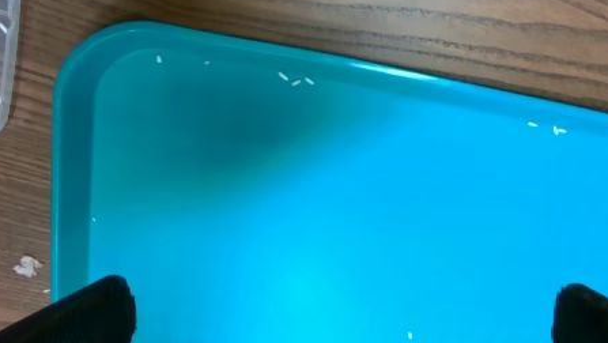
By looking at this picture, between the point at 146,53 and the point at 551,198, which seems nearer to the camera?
the point at 146,53

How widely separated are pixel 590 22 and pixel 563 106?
49 millimetres

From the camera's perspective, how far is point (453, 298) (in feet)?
0.981

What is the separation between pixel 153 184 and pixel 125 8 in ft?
0.315

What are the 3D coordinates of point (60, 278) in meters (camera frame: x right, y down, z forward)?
(-0.139, 0.061, 0.271)

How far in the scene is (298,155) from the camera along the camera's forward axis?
0.839ft

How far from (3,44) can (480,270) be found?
0.995 ft

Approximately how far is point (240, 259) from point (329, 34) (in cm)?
14.7

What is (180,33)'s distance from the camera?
22.4 centimetres

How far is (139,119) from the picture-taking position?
246 mm

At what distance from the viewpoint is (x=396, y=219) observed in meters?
0.273

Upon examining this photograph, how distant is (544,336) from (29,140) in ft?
1.180

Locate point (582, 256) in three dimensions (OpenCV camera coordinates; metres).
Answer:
(0.190, 0.059, 0.287)

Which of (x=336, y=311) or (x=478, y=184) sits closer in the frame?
(x=478, y=184)

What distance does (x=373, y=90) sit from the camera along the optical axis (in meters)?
0.241

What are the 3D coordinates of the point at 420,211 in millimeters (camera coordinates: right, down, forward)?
(73, 25, 271)

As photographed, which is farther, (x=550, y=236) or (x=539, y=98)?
(x=550, y=236)

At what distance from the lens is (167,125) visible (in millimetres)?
248

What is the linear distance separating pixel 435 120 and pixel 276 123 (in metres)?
0.091

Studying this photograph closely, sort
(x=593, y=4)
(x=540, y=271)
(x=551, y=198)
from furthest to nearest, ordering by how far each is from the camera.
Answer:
(x=540, y=271), (x=551, y=198), (x=593, y=4)

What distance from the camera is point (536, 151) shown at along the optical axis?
25.6 cm

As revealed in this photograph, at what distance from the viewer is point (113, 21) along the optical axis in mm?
227

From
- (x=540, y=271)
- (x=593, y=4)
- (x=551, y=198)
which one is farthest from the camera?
(x=540, y=271)
